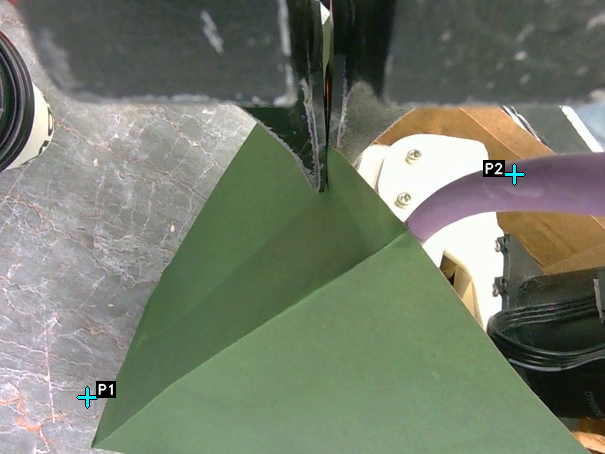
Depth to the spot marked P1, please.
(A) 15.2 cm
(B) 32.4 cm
B

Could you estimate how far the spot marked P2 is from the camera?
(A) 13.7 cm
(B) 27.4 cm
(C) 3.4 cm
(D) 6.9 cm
D

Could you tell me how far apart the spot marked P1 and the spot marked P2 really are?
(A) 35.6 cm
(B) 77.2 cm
A

